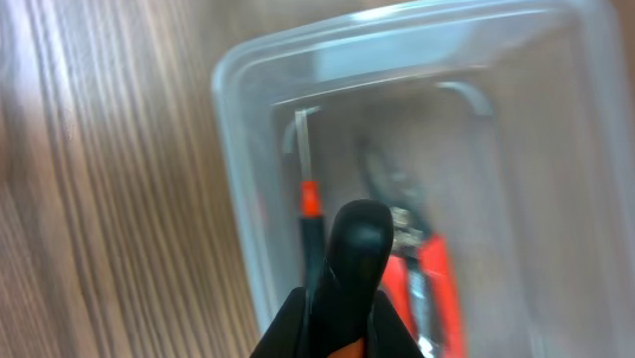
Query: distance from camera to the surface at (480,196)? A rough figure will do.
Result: About 0.27 m.
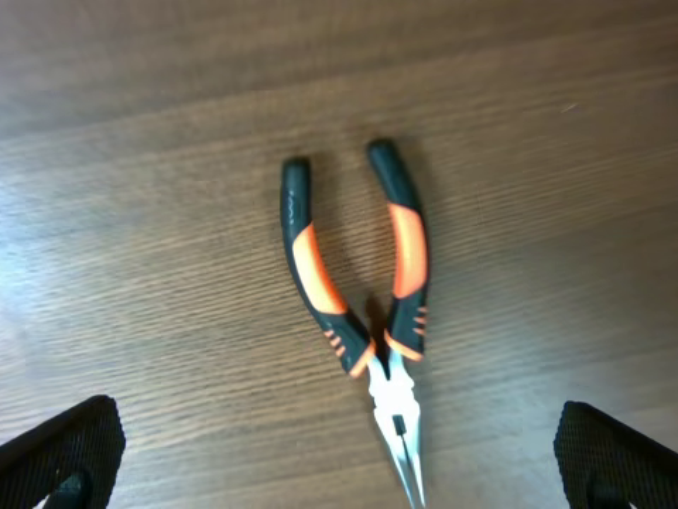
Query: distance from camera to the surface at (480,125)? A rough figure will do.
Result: About 0.19 m.
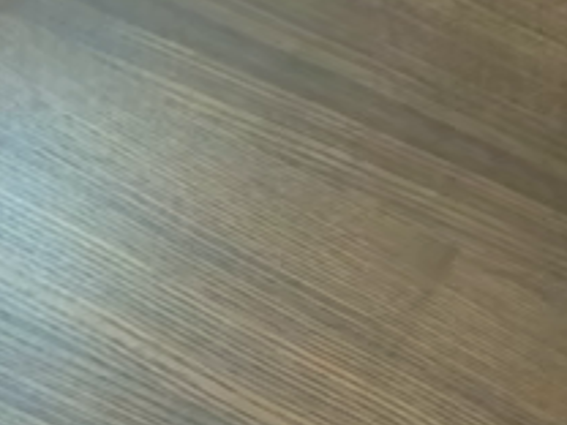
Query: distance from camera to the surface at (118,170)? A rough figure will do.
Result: About 0.36 m.
